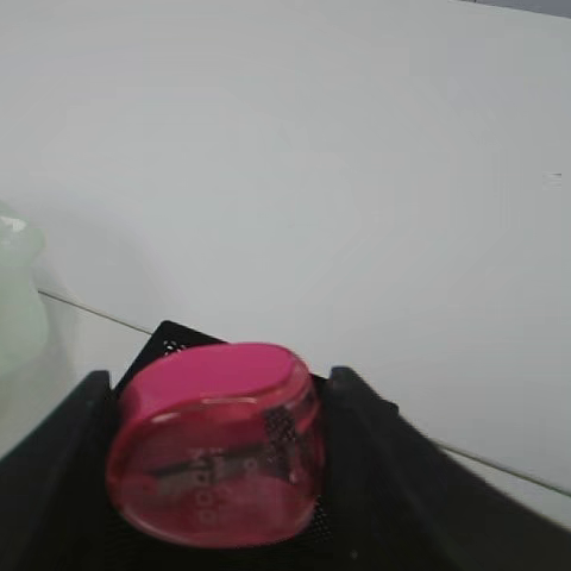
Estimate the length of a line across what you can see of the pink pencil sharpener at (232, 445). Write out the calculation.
Actual size ≈ 3.9 cm
Edges: (112, 445), (322, 445)
Size in pixels = 322 − 112 = 210 px
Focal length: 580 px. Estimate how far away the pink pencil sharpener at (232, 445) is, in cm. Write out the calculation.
Distance from the camera = focal length × actual size / size in pixels = 580 × 3.9 / 210 = 10.8 cm
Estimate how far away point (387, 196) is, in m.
0.408
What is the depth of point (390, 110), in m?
0.497
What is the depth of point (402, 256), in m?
0.363
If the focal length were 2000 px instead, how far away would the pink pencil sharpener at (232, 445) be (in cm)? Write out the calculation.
Distance from the camera = focal length × actual size / size in pixels = 2000 × 3.9 / 210 = 37.1 cm
